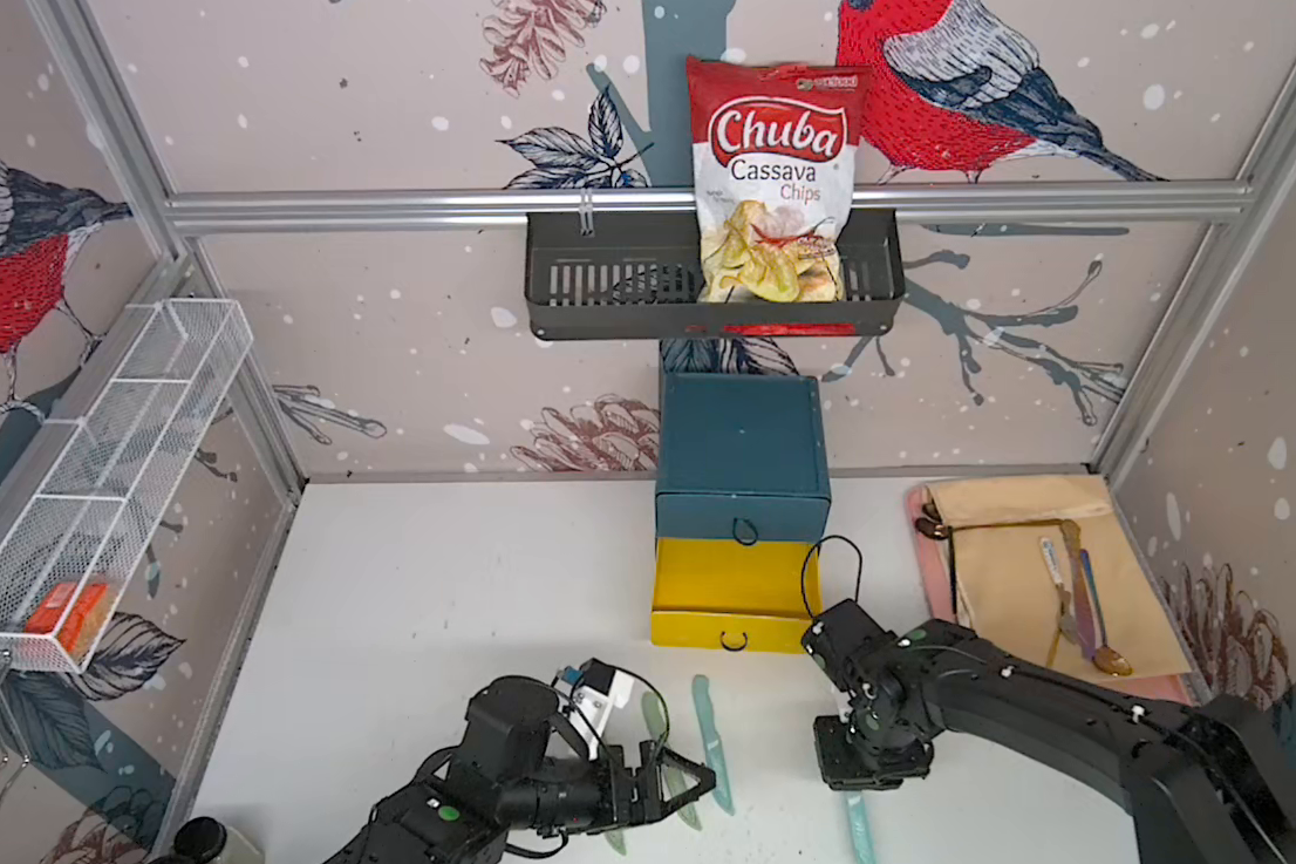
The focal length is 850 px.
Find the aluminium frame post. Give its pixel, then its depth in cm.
(136, 149), 87.9 cm
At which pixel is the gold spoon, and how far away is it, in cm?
(1111, 660), 100.7 cm
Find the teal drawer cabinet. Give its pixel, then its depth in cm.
(747, 456), 94.5 cm
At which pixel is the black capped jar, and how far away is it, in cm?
(205, 841), 79.1 cm
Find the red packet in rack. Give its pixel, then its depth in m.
(68, 612), 0.649 m
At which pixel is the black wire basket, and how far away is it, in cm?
(597, 273), 95.8 cm
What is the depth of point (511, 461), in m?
1.26
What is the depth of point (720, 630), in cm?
93.1
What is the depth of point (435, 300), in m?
1.08
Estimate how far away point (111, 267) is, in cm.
87.4
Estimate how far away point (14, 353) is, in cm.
76.6
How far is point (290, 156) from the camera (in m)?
0.93
